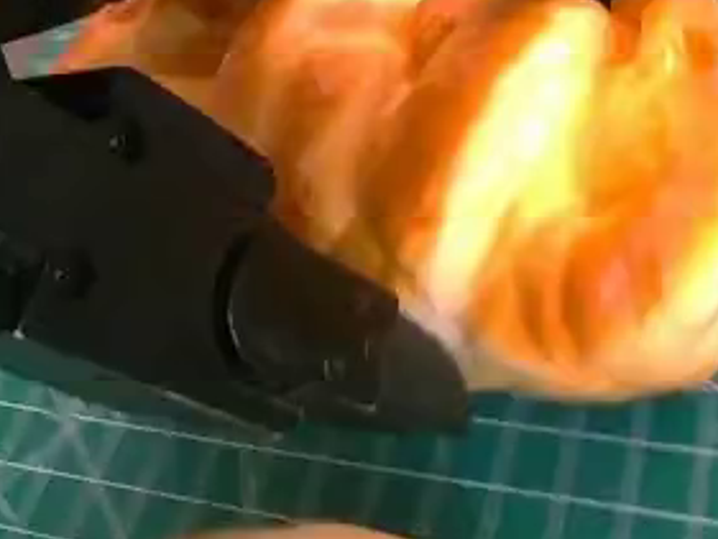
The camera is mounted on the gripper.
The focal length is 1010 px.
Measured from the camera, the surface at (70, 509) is 0.174 m away.
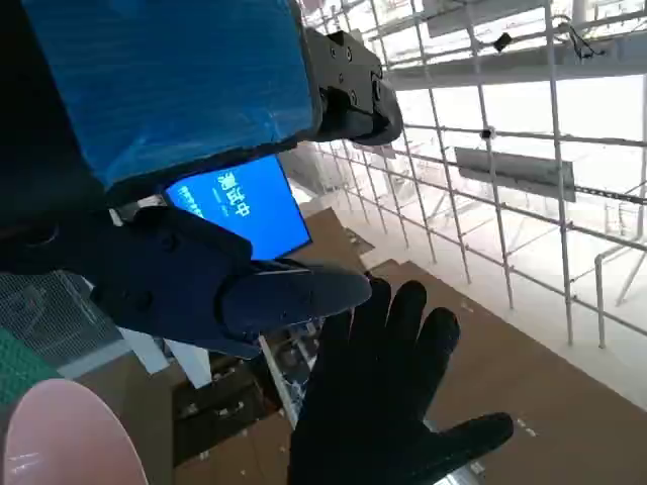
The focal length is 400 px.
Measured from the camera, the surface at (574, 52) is 2.206 m away.
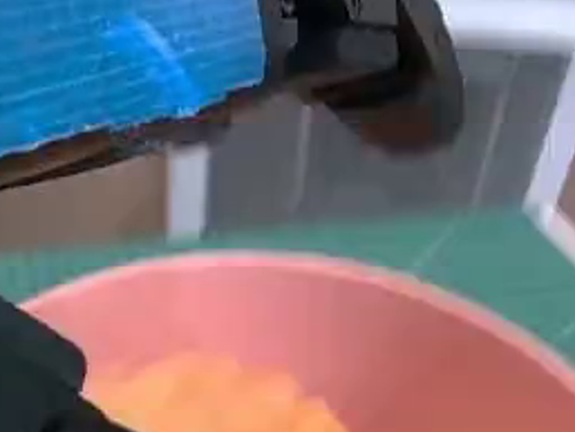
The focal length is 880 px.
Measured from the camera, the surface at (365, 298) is 0.298 m away.
